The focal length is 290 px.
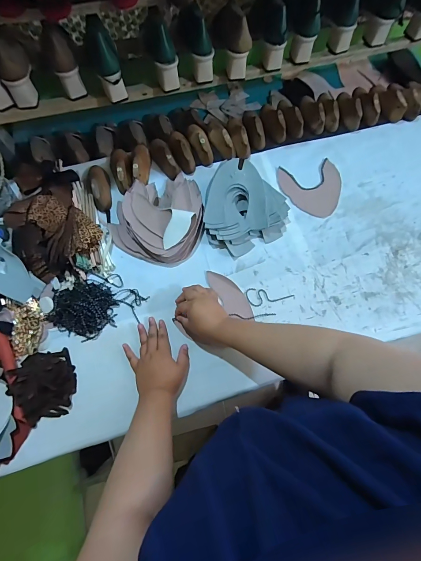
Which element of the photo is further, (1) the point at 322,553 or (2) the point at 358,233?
(2) the point at 358,233

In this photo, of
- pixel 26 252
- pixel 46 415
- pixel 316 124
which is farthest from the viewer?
pixel 316 124

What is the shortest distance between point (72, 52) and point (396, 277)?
913 mm

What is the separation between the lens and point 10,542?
76.0 cm

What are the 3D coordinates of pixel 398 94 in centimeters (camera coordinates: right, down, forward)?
(53.2, -52.7, 80.9)

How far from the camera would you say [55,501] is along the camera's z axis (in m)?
0.982

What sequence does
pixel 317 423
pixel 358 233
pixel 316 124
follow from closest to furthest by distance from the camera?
1. pixel 317 423
2. pixel 358 233
3. pixel 316 124

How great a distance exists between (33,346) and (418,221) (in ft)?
3.207

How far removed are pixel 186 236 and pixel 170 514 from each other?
0.503m

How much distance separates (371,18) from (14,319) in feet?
3.879

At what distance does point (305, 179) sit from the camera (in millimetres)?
772

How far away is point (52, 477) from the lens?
39.75 inches

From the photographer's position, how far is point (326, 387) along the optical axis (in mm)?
413

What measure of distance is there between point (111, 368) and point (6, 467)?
25.9cm

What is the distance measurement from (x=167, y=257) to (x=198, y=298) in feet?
0.488

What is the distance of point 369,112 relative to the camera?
81.1 cm

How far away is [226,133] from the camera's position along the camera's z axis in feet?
2.473

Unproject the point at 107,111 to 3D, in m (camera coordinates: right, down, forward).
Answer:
(-0.348, -0.575, 0.970)

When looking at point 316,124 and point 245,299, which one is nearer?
point 245,299

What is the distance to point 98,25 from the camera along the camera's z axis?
1.961ft

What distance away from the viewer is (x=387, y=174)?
780 mm

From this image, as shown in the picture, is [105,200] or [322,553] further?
[105,200]

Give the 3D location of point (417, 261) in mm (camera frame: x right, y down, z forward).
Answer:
(505, -46, 697)
